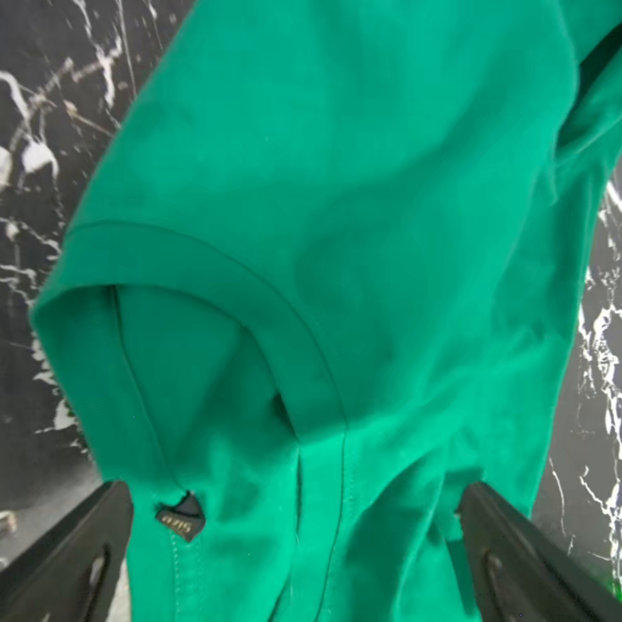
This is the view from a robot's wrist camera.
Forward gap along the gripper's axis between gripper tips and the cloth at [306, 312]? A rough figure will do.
about 0.05 m

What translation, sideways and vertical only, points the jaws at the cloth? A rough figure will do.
0.00 m to the right; 0.03 m up

